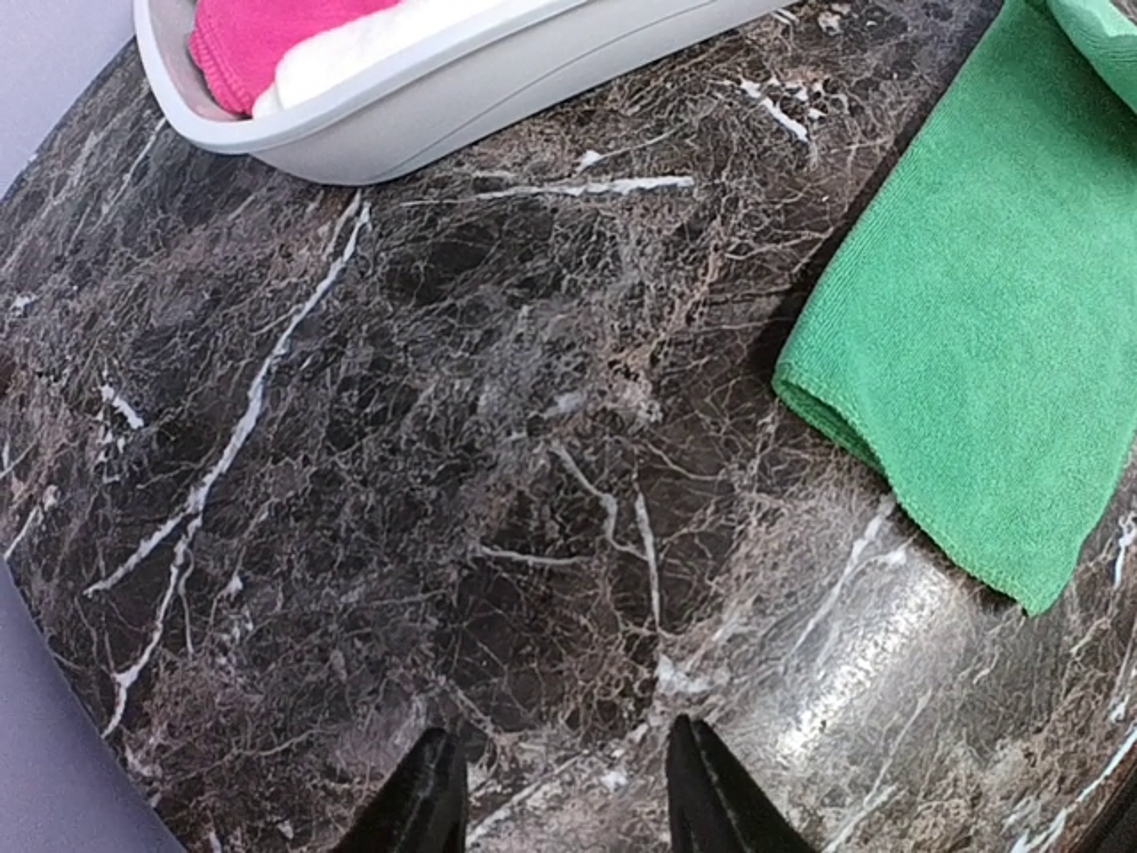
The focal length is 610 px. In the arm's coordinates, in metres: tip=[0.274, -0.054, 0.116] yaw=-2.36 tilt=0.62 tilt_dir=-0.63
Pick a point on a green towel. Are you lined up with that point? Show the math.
Green towel: pixel (962, 350)
Spot straight below the gripper: (601, 648)
Error right in the picture: about 0.137 m
Error up in the picture: about 0.097 m
Picture right, in the arm's axes = (cos(yaw), sin(yaw)) = (cos(-2.36), sin(-2.36)) = (-0.710, -0.704)
Picture up, in the arm's axes = (-sin(yaw), cos(yaw)) = (0.704, -0.710)
Move = error right * picture right + error up * picture up = 0.137 * (-0.710, -0.704) + 0.097 * (0.704, -0.710) = (-0.029, -0.165) m
Goal = tip + move = (0.274, -0.054) + (-0.029, -0.165) = (0.245, -0.219) m
Distance to move = sqrt((-0.029)^2 + (-0.165)^2) = 0.168 m
Lined up (within 0.02 m)? 0.168 >= 0.02, so no
